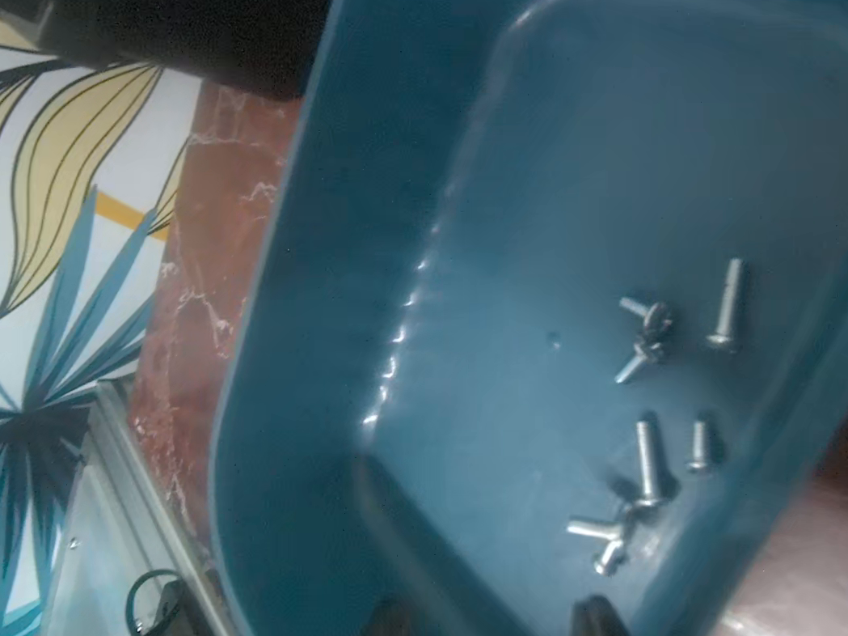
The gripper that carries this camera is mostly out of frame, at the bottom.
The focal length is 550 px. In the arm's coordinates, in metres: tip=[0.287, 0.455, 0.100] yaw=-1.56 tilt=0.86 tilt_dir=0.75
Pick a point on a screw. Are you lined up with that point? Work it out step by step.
Screw: pixel (721, 337)
Spot straight below the gripper: (667, 531)
Gap right in the image ≈ 0.020 m
Gap up in the image ≈ 0.052 m
Image right, in the arm's axes = (cos(yaw), sin(yaw)) = (cos(-1.56), sin(-1.56)) = (0.011, -1.000)
Image up, in the arm's axes = (-sin(yaw), cos(yaw)) = (1.000, 0.011)
Move = gap right · image right + gap up · image up = 0.020 · (0.011, -1.000) + 0.052 · (1.000, 0.011) = (0.052, -0.019) m
New position = tip + move = (0.287, 0.455) + (0.052, -0.019) = (0.339, 0.436) m
Length of the move = √(0.052² + (-0.019)²) = 0.055 m
Lined up (within 0.02 m)? 0.055 ≥ 0.02, so no
